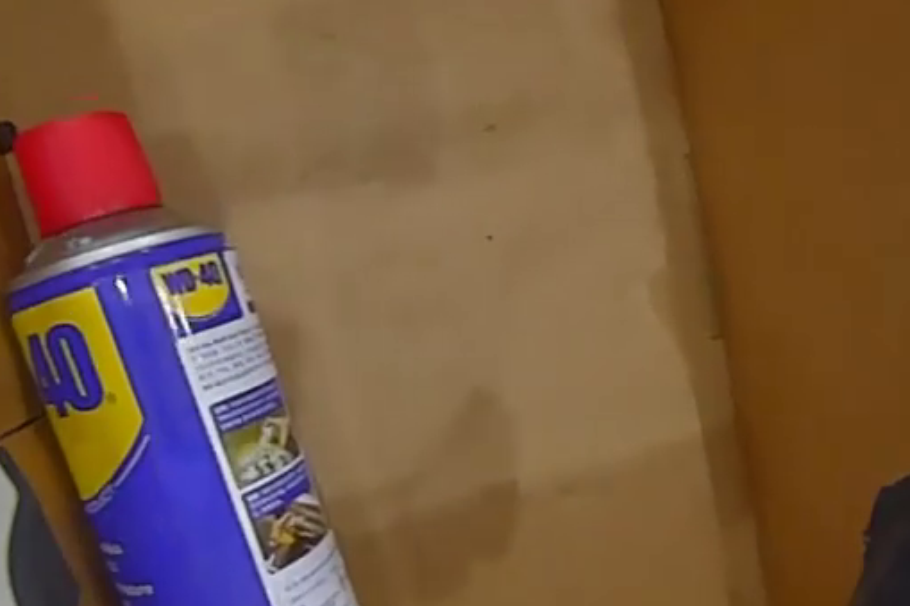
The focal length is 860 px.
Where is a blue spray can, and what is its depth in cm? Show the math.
Position in the image: (192, 481)
Edge pixels: (73, 485), (287, 405)
Span in the image = √((287 − 73)² + (485 − 405)²) = 228 px
True span ≈ 6.0 cm
Depth = focal length × true span ÷ span in the image = 860 × 6.0 ÷ 228 = 22.6 cm
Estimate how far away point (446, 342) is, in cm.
29.0
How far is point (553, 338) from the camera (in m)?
0.294
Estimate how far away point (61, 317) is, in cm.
21.6
